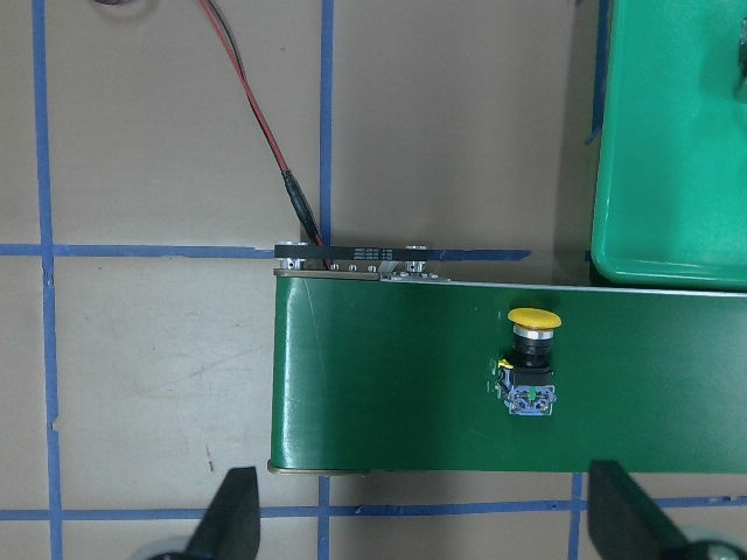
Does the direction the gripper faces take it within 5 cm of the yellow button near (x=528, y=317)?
no
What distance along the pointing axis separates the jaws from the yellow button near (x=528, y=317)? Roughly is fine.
10 in or so.
